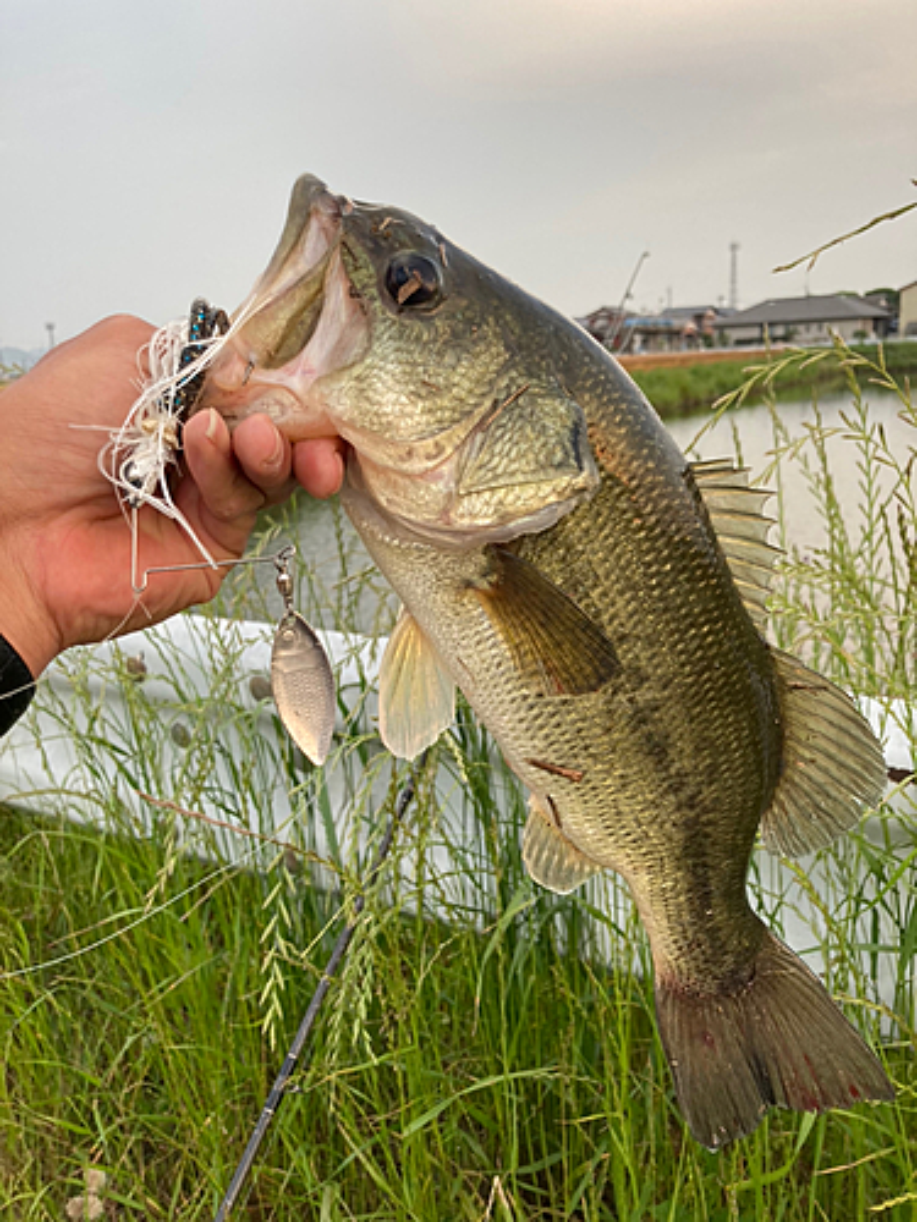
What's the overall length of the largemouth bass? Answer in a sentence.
In the real world, the longest dimension of the largemouth bass is about 37.3 centimetres.
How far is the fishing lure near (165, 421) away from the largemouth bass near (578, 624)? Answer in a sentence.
Taking depth into account, the fishing lure near (165, 421) and the largemouth bass near (578, 624) are 15.2 centimetres apart.
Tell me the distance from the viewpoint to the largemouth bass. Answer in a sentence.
The photo places the largemouth bass at a depth of 41.7 centimetres.
